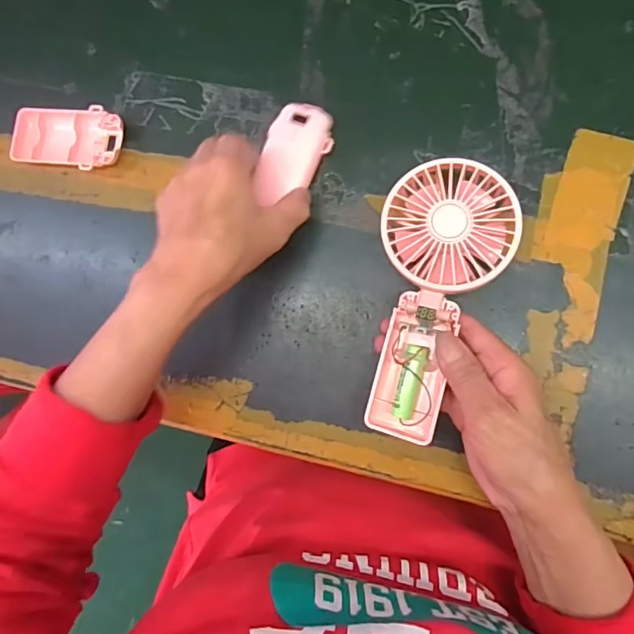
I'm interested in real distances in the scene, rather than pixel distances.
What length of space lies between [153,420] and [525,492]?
8.96 inches

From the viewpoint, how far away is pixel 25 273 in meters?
0.405

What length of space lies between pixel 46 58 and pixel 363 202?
30.3 cm

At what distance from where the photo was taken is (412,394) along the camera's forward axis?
0.334 m

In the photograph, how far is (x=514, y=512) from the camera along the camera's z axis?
0.299 meters

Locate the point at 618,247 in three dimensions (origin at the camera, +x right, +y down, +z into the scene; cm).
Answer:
(21.0, -4.9, 33.7)

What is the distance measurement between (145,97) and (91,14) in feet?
0.303

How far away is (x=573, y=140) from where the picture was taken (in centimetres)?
34.3

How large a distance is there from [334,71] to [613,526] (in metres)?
0.376

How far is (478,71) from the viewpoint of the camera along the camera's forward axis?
0.353 metres

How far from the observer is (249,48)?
382 mm

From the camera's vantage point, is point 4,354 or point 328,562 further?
point 4,354

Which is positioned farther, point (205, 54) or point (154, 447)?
point (154, 447)

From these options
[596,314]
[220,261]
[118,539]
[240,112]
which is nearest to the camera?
[220,261]

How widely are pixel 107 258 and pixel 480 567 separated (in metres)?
0.351

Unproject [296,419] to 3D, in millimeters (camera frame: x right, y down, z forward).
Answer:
(-15, 73, 373)

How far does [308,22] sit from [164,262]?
23.6 cm

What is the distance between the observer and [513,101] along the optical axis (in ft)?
1.146

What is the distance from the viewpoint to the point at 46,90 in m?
0.409

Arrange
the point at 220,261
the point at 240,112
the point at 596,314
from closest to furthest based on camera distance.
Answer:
the point at 220,261
the point at 596,314
the point at 240,112

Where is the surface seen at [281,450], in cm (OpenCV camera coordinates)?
(-2.6, 9.6, 37.5)

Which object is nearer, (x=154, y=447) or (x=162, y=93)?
(x=162, y=93)

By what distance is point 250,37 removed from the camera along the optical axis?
0.382m
